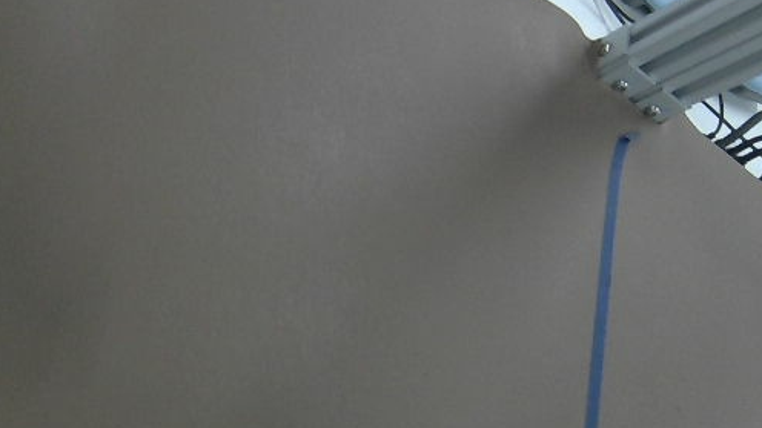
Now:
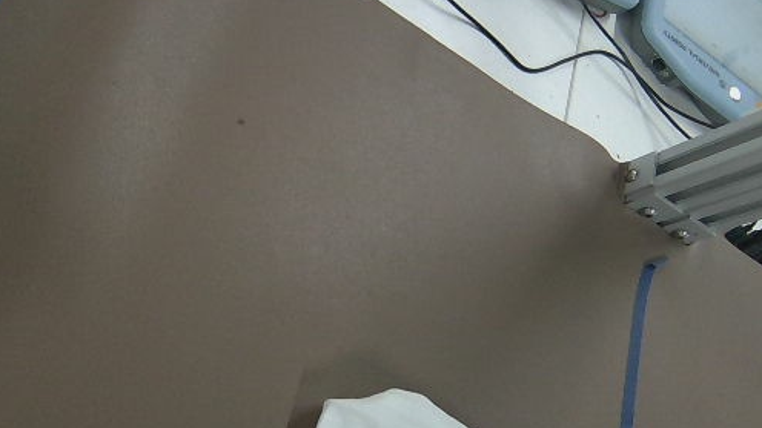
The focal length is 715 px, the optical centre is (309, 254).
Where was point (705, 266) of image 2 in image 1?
[677, 148]
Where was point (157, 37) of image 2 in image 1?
out of view
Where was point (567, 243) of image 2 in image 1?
[543, 110]
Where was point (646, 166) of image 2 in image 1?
[619, 38]
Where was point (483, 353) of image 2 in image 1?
[463, 205]
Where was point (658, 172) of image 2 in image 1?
[632, 41]
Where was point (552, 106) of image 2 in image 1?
hidden
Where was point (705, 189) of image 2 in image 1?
[678, 54]
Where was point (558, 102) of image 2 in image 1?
hidden
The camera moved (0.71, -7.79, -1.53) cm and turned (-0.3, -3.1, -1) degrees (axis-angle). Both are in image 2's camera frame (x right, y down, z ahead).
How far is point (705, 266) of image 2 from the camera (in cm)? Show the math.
Match in image 1: (677, 148)
Lens distortion: small
Corrected for the turn = (677, 148) rotated by (0.3, 3.1, 1) degrees = (730, 148)
Disparity in y = 148 - 266 = -118 px
Pixels from centre = 148 - 254 = -106 px
Depth = (focal length * move down - pixels from centre * move ahead) / disparity = (715 * (-7.79) - (-106) * (-1.53)) / (-118) = (-5569.85 - 162.18) / (-118) = -5732.03 / (-118) = 48.6 cm
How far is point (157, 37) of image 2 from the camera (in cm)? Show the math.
Match in image 1: out of view, so can't triangulate
Depth by eye: about 33.2 cm
